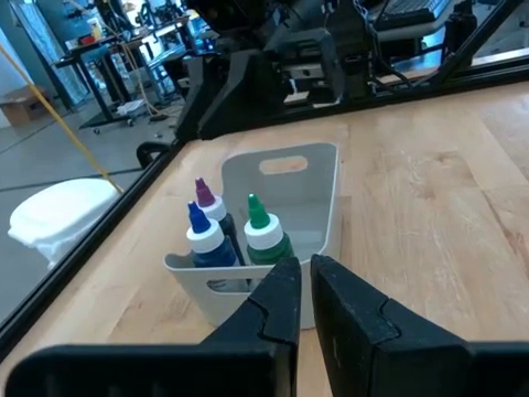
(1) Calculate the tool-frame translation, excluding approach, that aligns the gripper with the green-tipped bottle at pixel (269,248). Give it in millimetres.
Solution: 10 mm to the left / 67 mm down
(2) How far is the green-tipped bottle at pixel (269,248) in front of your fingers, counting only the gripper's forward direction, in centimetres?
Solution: 14.2 cm
